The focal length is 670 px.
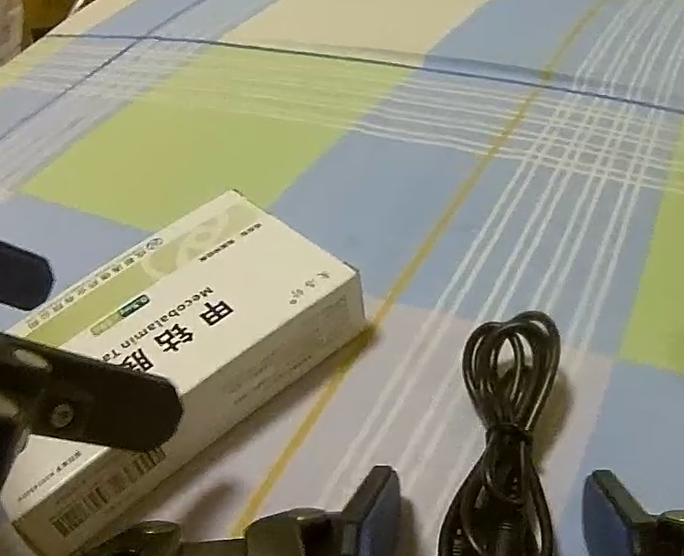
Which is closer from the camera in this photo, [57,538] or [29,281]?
[57,538]

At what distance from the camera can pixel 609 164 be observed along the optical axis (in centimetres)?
27.1

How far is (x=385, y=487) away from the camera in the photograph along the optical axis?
128 mm

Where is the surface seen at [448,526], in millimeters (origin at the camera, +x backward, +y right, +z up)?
(-145, 23, -55)

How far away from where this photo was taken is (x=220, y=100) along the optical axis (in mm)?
362

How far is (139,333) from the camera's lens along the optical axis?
0.632 feet

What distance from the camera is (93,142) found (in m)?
0.35

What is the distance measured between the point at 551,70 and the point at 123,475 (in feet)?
0.94

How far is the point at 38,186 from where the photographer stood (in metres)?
0.33

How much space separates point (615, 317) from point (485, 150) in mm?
112

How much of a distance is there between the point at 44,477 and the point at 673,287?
20.2cm

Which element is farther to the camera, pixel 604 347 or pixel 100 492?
pixel 604 347

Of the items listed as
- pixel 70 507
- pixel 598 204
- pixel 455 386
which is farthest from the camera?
pixel 598 204

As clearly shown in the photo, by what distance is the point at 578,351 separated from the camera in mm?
199

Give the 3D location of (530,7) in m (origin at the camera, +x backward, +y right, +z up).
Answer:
(-0.409, 0.115, 0.178)

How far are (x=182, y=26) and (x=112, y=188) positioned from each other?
0.20m

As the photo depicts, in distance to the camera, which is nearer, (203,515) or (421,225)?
(203,515)

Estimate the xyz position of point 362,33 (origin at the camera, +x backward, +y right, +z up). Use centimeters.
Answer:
(-40.6, 0.8, 15.1)

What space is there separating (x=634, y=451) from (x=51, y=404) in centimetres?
14.5

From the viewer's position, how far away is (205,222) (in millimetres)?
229

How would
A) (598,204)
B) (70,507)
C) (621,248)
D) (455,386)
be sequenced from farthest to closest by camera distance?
(598,204) > (621,248) > (455,386) > (70,507)

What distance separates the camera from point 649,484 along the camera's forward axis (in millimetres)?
160

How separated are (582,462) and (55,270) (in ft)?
0.71
